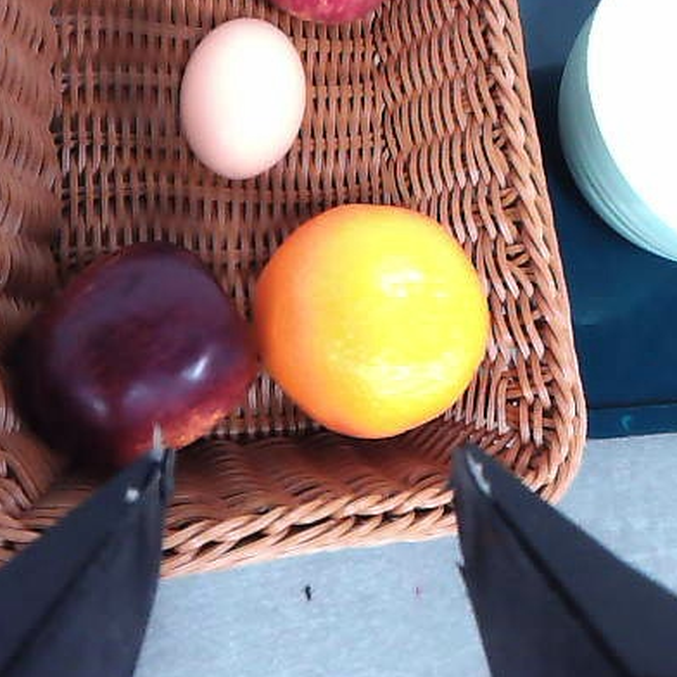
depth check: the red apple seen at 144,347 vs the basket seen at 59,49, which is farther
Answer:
basket
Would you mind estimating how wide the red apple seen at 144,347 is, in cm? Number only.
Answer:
6.5
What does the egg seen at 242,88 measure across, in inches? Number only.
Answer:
1.7
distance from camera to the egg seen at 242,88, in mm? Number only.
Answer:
265
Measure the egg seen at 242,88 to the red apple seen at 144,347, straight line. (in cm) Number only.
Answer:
10.0
